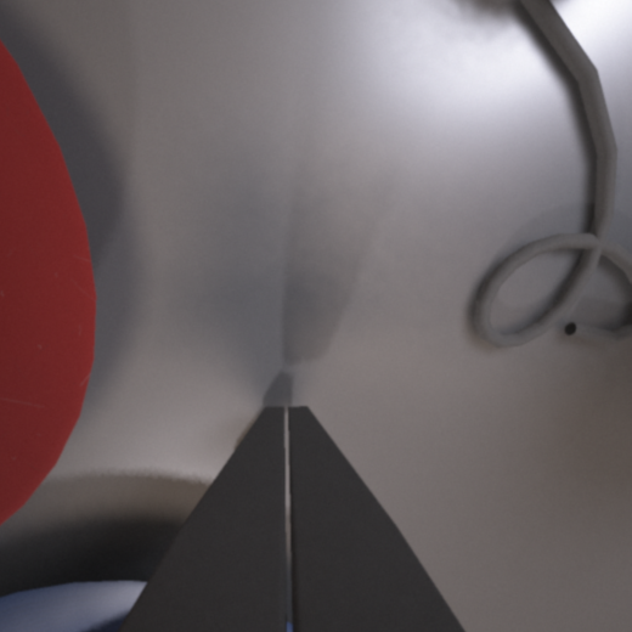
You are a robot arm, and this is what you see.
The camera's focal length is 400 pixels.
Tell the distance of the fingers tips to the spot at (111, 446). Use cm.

Approx. 5.6 cm

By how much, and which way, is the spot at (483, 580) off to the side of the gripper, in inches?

Right 3.1 in

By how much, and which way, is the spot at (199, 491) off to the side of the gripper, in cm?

Left 2.9 cm

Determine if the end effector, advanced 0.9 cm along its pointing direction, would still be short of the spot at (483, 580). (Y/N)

Y

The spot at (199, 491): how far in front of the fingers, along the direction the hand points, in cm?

Approx. 0.9 cm

